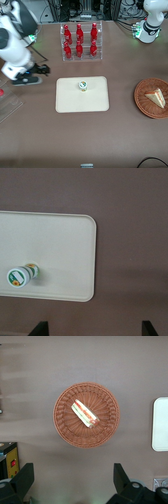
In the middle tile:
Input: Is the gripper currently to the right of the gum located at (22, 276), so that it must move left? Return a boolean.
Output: true
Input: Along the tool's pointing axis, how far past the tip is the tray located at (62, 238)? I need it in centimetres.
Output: approximately 34.3 centimetres
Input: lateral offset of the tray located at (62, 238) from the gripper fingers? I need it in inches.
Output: left by 4.9 inches
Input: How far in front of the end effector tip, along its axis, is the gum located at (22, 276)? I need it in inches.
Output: approximately 10.7 inches
